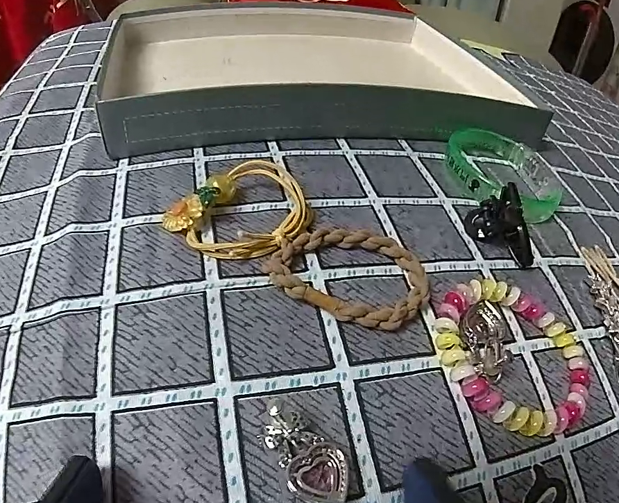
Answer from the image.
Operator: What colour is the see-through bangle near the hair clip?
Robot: Green
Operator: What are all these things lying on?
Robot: They are on a table covered with a dark grey cloth that has a white grid pattern.
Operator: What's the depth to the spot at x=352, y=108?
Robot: Depth: 23 cm.
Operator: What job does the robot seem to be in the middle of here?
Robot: Sorting or tidying small accessories
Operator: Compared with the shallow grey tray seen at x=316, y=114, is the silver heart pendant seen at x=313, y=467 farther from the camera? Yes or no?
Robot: No
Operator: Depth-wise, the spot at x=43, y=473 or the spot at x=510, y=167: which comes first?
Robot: The spot at x=43, y=473 is closer.
